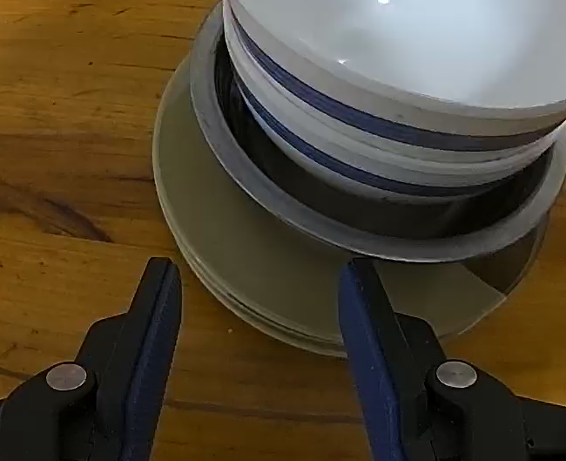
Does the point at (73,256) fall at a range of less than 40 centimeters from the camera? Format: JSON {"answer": true}
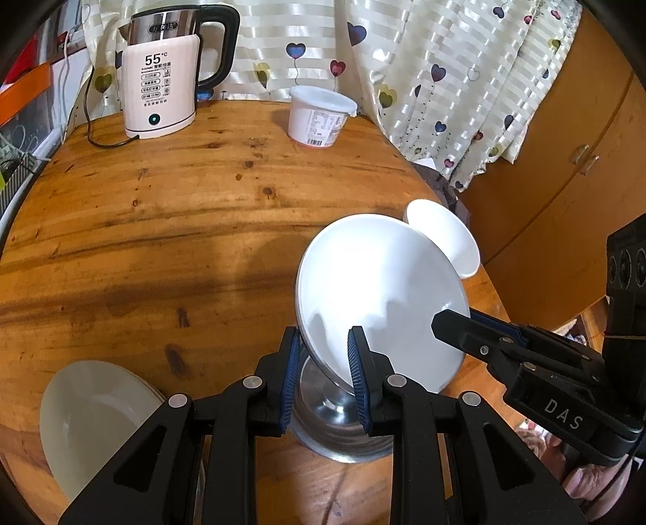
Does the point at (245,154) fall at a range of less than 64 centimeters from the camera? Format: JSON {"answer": true}
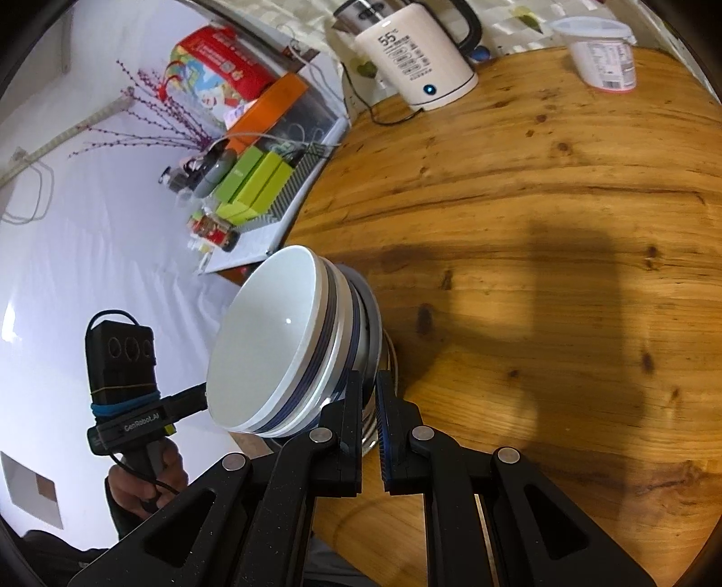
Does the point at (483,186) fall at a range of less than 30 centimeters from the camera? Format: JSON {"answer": true}
